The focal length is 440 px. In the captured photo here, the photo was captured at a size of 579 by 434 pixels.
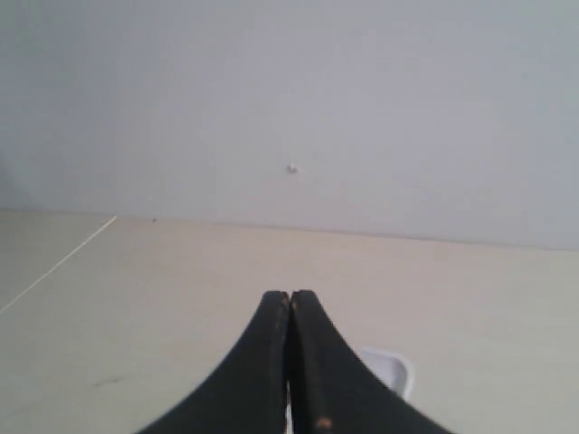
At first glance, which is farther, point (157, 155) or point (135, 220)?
point (135, 220)

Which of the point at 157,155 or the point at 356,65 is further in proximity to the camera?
the point at 157,155

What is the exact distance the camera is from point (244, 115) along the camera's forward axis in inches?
26.46

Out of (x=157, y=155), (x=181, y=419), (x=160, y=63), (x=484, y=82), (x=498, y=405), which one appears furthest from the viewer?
(x=157, y=155)

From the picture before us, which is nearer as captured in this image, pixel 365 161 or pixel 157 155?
pixel 365 161

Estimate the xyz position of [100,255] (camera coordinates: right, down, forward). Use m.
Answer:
(-0.368, 0.109, 0.882)

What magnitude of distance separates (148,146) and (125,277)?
23.7 cm

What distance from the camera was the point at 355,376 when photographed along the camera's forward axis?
0.077 metres

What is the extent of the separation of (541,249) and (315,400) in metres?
0.620

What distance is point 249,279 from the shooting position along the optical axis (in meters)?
0.701

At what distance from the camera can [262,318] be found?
98 mm

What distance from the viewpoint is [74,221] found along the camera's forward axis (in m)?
1.038

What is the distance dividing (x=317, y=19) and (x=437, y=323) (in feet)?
1.282

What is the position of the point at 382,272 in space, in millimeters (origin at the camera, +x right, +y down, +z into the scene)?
(135, 104, 638)

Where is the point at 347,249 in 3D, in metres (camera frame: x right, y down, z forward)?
(0.094, 0.077, 0.701)

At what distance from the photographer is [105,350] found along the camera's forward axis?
65.5cm

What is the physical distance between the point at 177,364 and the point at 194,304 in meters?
0.108

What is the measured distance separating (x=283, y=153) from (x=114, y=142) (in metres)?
0.355

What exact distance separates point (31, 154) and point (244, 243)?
21.54 inches

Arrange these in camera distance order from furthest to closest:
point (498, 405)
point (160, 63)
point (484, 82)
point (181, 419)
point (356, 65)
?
point (160, 63)
point (356, 65)
point (484, 82)
point (498, 405)
point (181, 419)

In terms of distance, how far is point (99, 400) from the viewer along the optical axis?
582mm

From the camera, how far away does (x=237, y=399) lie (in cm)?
6.9

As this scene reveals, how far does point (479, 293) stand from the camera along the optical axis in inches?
22.13
